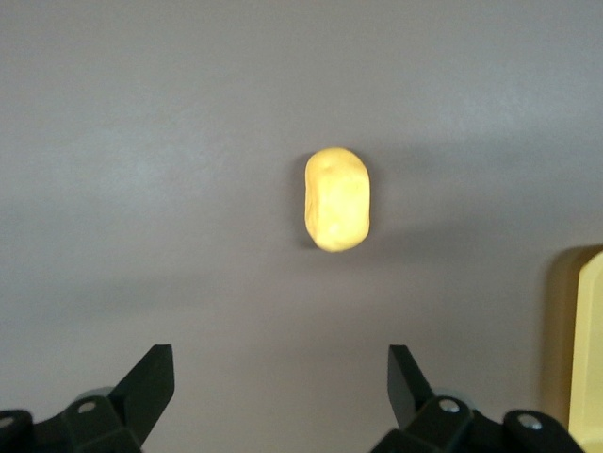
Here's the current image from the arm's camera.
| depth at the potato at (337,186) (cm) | 31.4 |
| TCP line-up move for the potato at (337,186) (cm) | 3.9 to the right, 8.6 up |
